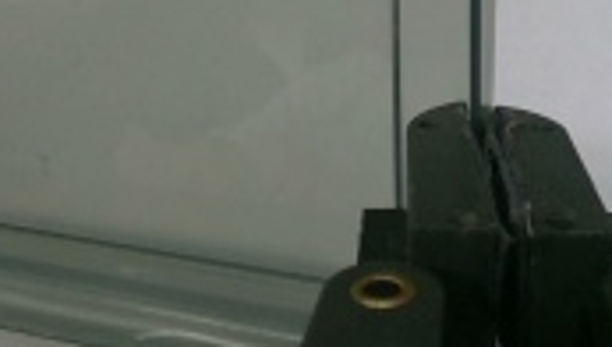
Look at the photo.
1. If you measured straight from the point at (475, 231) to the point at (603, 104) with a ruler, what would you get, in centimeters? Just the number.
11.2
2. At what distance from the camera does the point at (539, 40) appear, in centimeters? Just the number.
18.8
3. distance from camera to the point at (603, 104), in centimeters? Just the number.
17.2
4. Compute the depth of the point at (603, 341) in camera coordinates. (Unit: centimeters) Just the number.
6.9
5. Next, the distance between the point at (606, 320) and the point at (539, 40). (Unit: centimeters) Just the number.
13.3
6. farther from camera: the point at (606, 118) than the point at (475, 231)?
yes
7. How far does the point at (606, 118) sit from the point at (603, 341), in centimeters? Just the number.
11.3
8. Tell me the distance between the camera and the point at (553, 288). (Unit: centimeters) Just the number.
7.5
